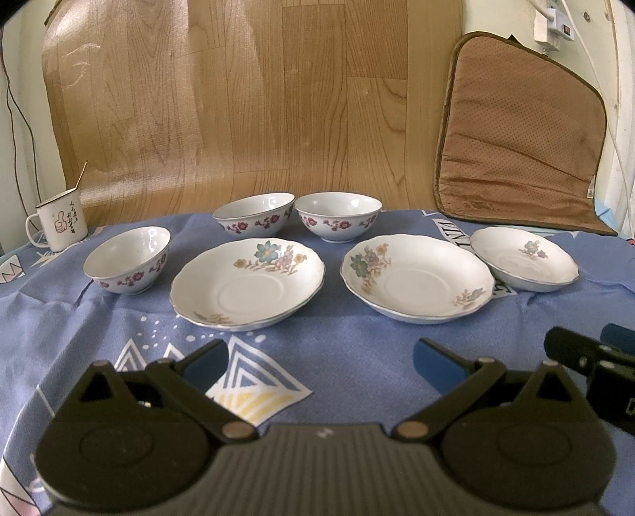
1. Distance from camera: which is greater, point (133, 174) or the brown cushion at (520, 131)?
Point (133, 174).
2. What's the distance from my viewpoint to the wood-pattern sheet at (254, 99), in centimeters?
36 centimeters.
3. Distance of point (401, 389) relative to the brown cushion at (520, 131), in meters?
0.44 meters.
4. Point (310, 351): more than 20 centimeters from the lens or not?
No.
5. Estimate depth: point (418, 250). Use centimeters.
24 centimeters.
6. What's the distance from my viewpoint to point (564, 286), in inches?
7 inches.
